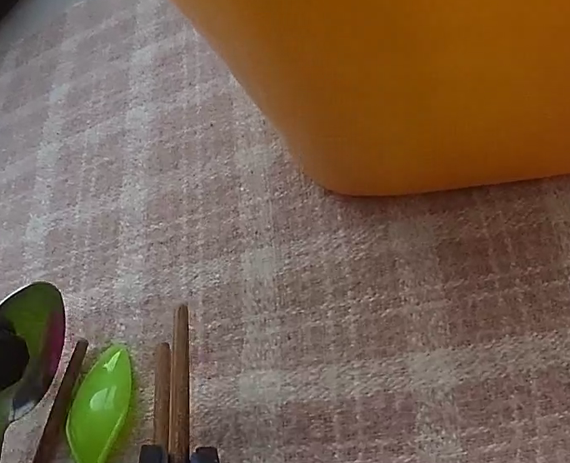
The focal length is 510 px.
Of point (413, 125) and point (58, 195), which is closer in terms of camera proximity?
point (413, 125)

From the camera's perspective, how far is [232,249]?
0.16 m

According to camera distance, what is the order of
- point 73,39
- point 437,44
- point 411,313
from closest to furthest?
point 437,44
point 411,313
point 73,39

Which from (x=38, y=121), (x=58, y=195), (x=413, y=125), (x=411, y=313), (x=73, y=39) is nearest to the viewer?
(x=413, y=125)

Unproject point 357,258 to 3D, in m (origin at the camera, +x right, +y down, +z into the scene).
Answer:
(0.021, 0.007, 0.150)

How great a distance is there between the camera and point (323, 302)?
0.15 meters

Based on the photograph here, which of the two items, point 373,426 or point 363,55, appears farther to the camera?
point 373,426

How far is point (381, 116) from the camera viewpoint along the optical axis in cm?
11.6

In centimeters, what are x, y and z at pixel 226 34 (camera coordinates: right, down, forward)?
(-1.0, -4.0, 9.8)

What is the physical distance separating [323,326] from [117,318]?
71 mm

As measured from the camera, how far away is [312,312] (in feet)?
0.48

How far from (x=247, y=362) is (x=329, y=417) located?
30mm

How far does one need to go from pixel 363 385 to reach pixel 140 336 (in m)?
0.07

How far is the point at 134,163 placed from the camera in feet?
0.63

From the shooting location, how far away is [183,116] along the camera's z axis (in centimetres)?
19.6

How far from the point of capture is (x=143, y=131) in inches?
7.84

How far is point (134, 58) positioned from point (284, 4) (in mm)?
159

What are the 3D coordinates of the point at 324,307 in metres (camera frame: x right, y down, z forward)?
(0.012, 0.021, 0.146)

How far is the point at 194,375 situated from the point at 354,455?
54mm

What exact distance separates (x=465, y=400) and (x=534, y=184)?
6.7 cm

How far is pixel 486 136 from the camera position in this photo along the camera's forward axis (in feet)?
0.40

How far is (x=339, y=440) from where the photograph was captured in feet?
0.42

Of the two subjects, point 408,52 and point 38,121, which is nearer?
point 408,52
